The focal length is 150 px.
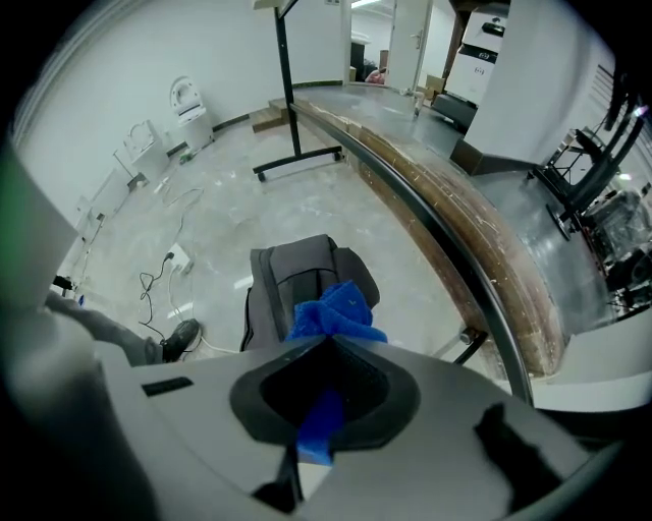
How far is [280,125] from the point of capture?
4.399 ft

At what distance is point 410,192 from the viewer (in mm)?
214

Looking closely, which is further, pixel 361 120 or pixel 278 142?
pixel 278 142

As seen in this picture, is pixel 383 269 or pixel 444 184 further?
pixel 383 269

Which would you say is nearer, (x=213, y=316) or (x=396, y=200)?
(x=213, y=316)

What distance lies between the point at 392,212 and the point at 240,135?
1.870m

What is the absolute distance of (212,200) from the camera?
0.787 metres

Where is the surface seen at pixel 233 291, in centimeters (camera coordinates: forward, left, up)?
(53.6, 37.1, -11.9)

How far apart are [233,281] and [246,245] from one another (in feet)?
0.553

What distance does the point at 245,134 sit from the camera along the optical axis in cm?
131.2

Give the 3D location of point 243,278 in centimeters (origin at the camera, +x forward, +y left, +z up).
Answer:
(56.2, 33.8, -6.9)

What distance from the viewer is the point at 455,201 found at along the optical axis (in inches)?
14.80

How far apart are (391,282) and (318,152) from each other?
876 mm

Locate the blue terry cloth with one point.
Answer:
(339, 309)

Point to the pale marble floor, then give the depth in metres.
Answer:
[203,219], 0.718 metres

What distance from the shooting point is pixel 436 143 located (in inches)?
21.32

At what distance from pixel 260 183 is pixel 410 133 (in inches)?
34.45

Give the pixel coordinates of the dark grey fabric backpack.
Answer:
(290, 277)

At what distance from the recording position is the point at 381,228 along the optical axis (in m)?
0.673

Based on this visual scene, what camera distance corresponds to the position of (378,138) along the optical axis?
0.559m
